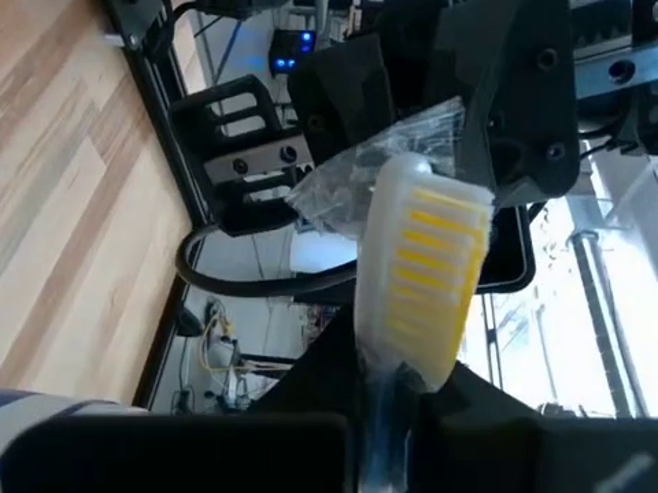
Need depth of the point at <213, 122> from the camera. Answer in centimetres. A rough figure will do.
17 centimetres
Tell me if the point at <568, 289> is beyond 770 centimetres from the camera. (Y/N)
N
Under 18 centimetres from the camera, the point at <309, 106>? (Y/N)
Y
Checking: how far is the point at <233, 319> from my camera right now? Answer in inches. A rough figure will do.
156 inches
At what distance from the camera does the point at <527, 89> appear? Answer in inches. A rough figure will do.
5 inches
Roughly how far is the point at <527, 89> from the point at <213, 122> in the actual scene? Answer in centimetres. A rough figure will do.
11 centimetres
